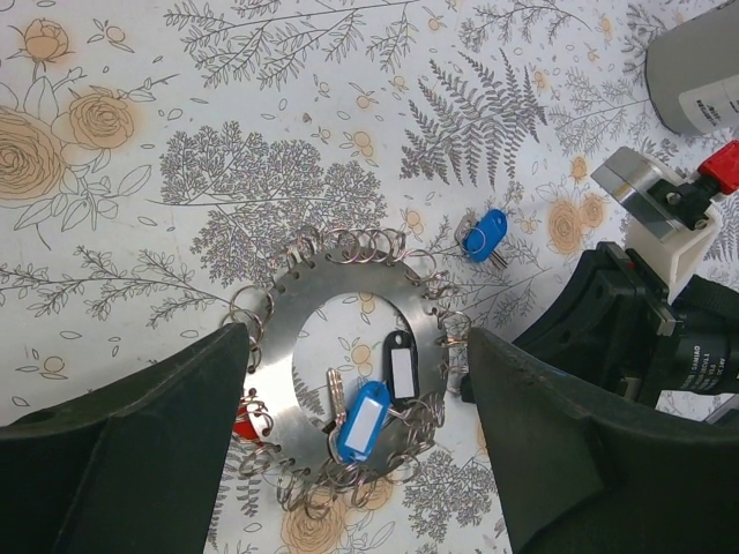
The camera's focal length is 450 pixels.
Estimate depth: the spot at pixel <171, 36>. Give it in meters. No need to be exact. 0.23 m
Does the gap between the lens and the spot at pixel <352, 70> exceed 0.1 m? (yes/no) yes
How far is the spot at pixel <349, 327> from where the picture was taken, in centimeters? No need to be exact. 27 cm
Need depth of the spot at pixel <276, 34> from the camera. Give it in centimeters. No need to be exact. 26 cm
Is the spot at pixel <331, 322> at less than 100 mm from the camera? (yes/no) no
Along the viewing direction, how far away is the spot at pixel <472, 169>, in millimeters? 325 mm
